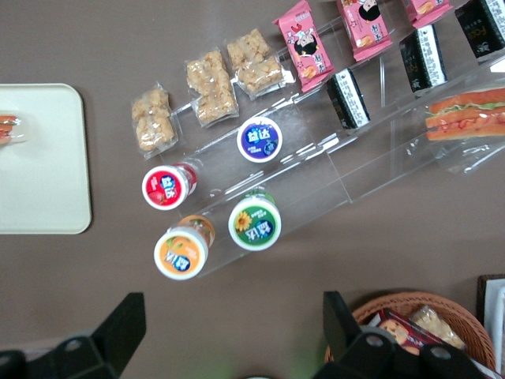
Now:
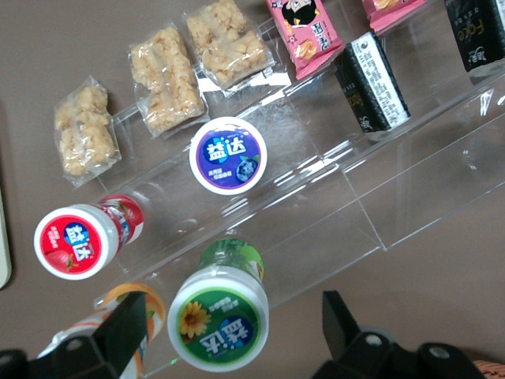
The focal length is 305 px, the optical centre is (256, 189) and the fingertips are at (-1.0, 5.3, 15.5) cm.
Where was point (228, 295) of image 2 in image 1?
[261, 209]
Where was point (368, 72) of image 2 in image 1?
[345, 92]
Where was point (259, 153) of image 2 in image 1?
[278, 139]
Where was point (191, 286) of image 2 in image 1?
[241, 203]
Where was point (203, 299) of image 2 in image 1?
[248, 210]
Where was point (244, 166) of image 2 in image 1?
[268, 145]
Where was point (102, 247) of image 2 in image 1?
[182, 190]
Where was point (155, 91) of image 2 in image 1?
[203, 95]
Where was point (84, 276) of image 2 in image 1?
[169, 208]
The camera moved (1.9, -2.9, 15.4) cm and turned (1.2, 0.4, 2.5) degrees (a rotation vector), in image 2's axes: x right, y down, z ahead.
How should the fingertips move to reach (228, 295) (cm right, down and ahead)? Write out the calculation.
In image 1: (261, 209)
Lens distortion: small
With the camera's turn undone = (261, 209) rotated by (-1.2, -0.4, -2.5) degrees = (260, 215)
Parallax in y = 215 - 295 = -80 px
Pixels from centre = 215 - 189 = 26 px
Depth = (focal length · move down - pixels from centre · move ahead) / parallax = (305 · (-2.9) - 26 · 15.4) / (-80) = (-884.5 - 400.4) / (-80) = -1284.9 / (-80) = 16.1 cm
Right of the camera = (x - centre x) · depth / focal length = (228 - 256) · 16.1 / 305 = -1.5 cm
Down from the camera = (y - centre y) · depth / focal length = (295 - 189) · 16.1 / 305 = 5.6 cm
Offset = (right, down, depth) - fingertips = (-1.5, 5.6, 16.1) - (-1.0, 5.3, 15.5) = (-0.5, 0.3, 0.6) cm
If I closed now, would that point be between the fingertips? yes
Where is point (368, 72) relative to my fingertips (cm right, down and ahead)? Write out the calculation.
In image 1: (345, 92)
Lens distortion: small
With the camera's turn undone = (345, 92) rotated by (-1.2, -0.4, -2.5) degrees = (338, 95)
Parallax in x = 338 - 368 = -30 px
Pixels from centre = 338 - 256 = 82 px
Depth = (focal length · move right - pixels from centre · move ahead) / parallax = (305 · 1.9 - 82 · 15.4) / (-30) = (579.5 - 1262.8) / (-30) = -683.3 / (-30) = 22.8 cm
Right of the camera ≈ 8.5 cm
Down from the camera ≈ -8.8 cm
Offset = (right, down, depth) - fingertips = (8.5, -8.8, 22.8) - (-1.0, 5.3, 15.5) = (9.5, -14.1, 7.3) cm
If I closed now, would that point be between the fingertips? no
